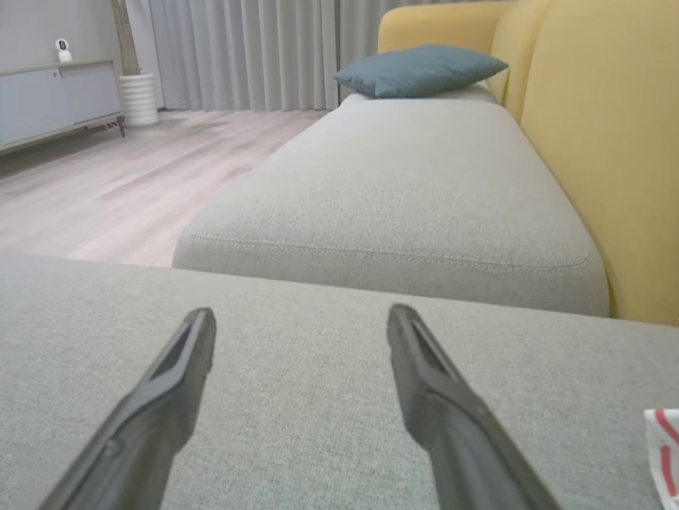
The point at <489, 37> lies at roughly 243.5 centimetres from the camera.
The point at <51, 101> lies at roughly 231.9 centimetres from the camera.
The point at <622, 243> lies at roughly 52.7 centimetres from the camera.
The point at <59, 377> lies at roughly 24.8 centimetres from the camera.
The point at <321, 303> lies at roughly 34.6 centimetres from the camera.
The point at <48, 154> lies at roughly 254.1 centimetres from the camera.
